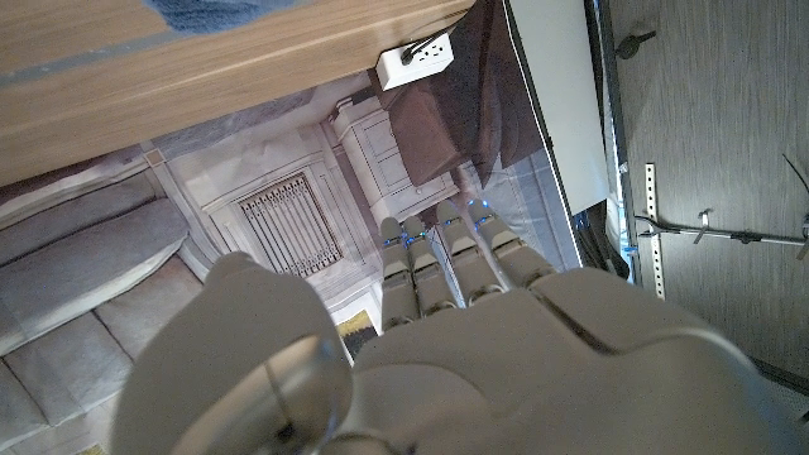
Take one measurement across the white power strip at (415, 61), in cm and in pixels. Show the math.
Actual size ≈ 15.1 cm
Opposite edges: (378, 73), (452, 50)
Size in pixels = √((452 − 378)² + (73 − 50)²) = 77 px
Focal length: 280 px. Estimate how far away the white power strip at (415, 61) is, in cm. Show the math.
Distance from the camera = focal length × actual size ÷ size in pixels = 280 × 15.1 ÷ 77 = 54.9 cm
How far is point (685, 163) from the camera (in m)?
1.328
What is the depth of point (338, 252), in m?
0.619
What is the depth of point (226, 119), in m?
0.537
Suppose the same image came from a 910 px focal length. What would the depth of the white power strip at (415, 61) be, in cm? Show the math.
Distance from the camera = focal length × actual size ÷ size in pixels = 910 × 15.1 ÷ 77 = 178.5 cm
